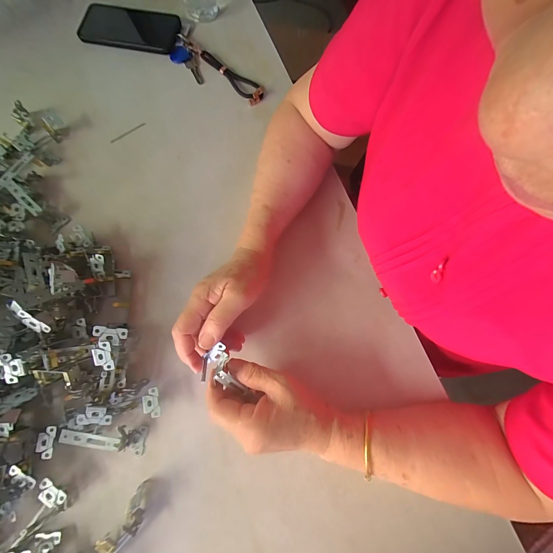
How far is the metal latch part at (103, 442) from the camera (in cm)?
30.5
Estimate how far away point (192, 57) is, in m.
0.435
